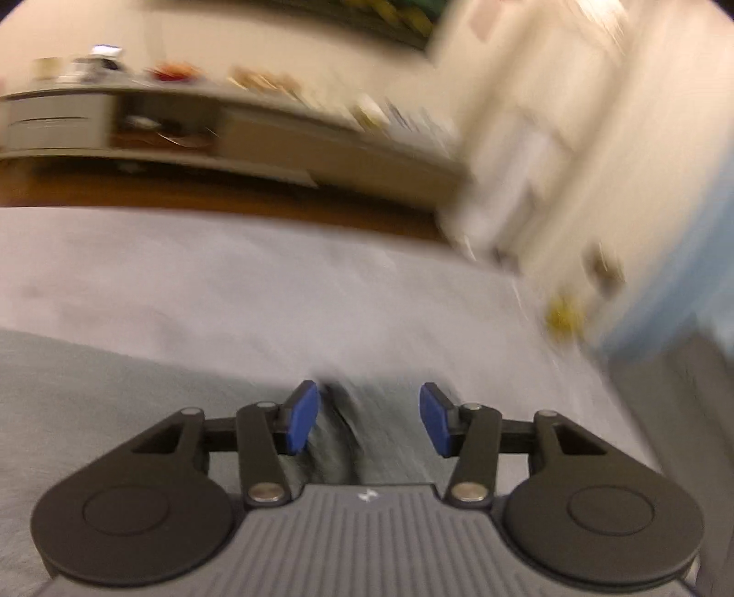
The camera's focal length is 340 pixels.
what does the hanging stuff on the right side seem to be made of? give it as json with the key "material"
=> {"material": "fabric"}
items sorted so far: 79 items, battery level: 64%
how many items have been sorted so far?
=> 79 items have been sorted so far.
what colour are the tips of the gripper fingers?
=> blue-purple
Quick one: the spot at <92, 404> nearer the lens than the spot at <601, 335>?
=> Yes
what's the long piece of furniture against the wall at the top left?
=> a low cabinet
